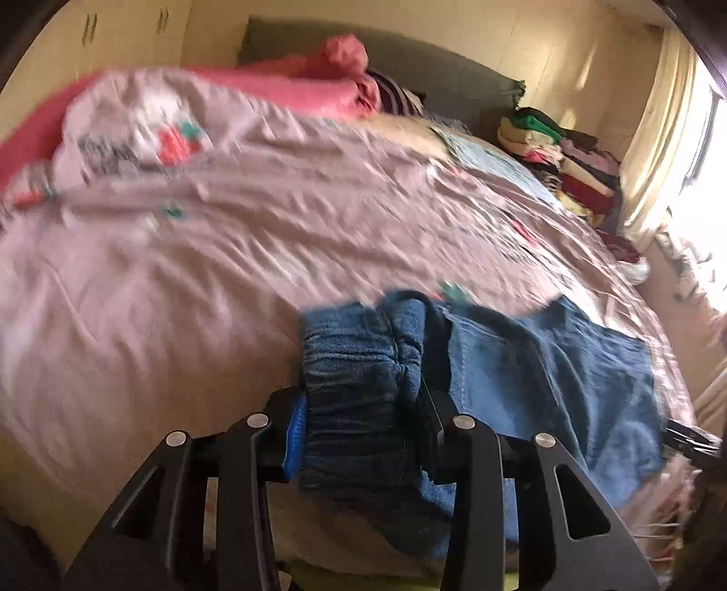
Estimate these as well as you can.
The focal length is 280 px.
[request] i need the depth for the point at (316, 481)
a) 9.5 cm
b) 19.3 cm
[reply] a
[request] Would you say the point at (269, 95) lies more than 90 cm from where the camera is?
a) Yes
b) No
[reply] b
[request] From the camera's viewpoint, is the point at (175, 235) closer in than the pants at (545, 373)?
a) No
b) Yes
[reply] a
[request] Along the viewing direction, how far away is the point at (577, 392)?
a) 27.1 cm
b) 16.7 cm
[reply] b
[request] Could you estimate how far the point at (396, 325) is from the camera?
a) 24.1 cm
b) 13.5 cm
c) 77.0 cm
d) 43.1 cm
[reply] b
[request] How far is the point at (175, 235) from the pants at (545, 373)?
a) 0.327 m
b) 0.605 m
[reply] a
